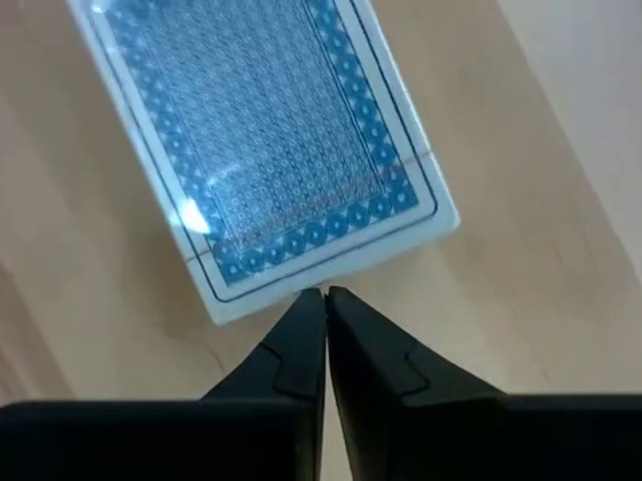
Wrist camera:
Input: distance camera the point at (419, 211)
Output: 10.8cm from the camera.
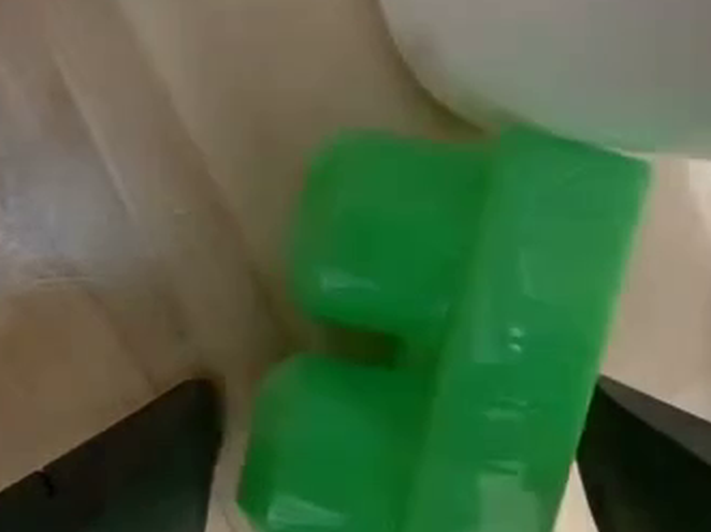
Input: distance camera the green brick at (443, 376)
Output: 9.0cm from the camera.
